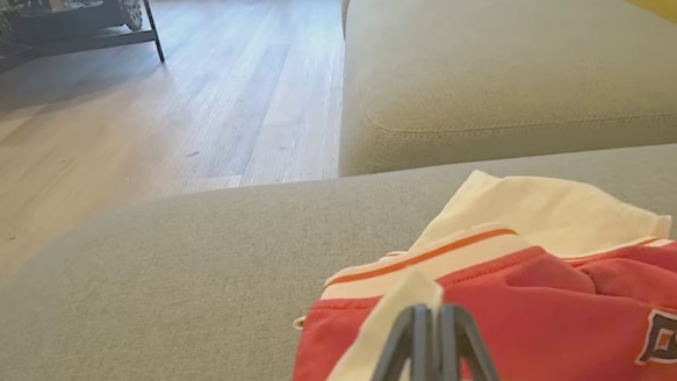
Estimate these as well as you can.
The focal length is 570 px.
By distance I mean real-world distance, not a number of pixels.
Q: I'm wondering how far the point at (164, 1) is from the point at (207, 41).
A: 1.13 m
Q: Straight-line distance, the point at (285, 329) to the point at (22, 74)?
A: 2.44 m
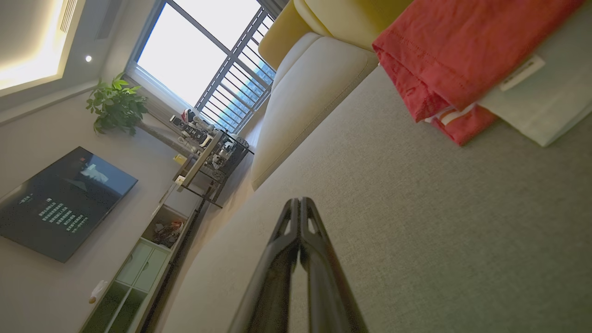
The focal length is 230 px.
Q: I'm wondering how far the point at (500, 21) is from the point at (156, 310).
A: 2.80 m
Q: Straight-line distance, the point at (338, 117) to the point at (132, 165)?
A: 3.43 m
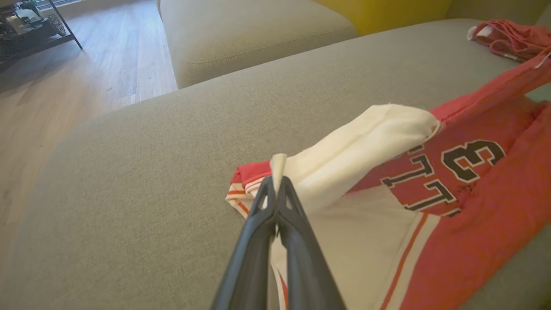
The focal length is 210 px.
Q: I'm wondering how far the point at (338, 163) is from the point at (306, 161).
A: 0.02 m
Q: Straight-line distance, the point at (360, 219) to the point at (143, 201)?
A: 0.22 m
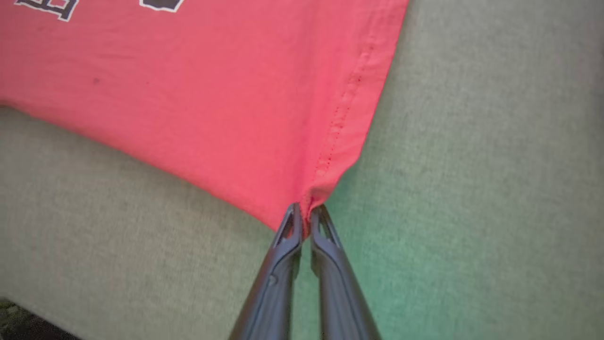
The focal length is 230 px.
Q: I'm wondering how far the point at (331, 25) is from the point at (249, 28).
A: 0.05 m
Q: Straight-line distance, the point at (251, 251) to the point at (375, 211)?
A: 0.08 m
